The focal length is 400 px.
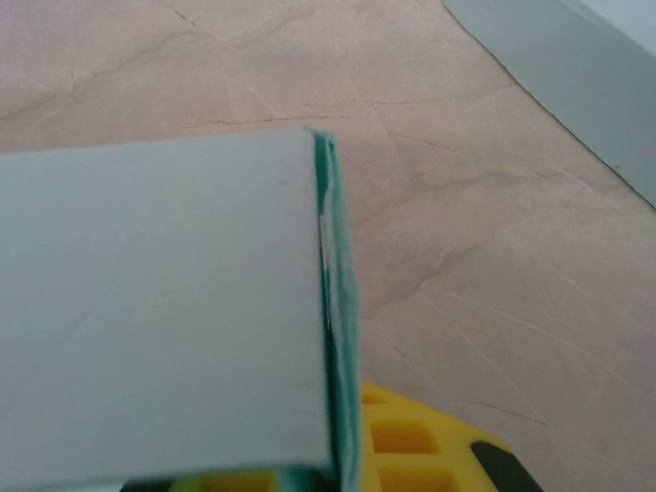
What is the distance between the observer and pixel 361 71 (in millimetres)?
178

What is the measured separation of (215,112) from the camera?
0.181 metres

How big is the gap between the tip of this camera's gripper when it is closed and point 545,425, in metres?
0.074

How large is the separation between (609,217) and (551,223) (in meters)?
0.020

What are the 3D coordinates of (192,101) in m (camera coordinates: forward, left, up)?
(0.185, 0.060, 0.067)

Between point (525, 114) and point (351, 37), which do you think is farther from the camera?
point (351, 37)

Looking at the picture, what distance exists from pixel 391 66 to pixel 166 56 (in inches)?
4.34

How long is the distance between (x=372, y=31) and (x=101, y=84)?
0.134m

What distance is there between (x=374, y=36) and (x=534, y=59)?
7.0 centimetres

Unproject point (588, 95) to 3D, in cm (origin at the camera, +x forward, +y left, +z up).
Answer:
(13.9, -9.3, 5.3)

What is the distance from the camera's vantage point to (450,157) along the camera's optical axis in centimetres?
15.7

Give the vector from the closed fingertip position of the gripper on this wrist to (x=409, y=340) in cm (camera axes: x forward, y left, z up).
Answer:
(4.2, -2.7, 0.4)

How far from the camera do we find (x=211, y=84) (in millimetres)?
187

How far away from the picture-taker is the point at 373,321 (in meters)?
0.139

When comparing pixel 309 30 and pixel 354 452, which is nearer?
pixel 354 452

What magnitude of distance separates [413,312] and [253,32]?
15.4 cm

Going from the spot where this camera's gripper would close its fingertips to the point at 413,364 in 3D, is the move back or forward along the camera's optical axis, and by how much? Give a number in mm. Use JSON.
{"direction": "forward", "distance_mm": 39}

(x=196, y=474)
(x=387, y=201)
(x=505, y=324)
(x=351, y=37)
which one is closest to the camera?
(x=196, y=474)

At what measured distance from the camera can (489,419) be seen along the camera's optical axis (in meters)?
0.124

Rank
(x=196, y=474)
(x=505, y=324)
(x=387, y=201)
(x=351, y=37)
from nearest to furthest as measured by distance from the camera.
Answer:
(x=196, y=474) → (x=505, y=324) → (x=387, y=201) → (x=351, y=37)

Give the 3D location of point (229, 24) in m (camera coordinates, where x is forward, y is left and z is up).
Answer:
(0.200, 0.047, 0.112)

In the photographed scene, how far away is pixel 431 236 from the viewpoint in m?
0.147

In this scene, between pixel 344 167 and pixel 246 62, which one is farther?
pixel 246 62

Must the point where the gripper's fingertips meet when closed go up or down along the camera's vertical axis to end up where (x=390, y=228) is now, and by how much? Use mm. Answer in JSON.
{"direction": "up", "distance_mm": 42}

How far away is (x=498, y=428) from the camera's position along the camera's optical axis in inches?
4.82

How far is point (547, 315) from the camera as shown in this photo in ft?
0.433

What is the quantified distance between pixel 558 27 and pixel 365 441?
148 mm
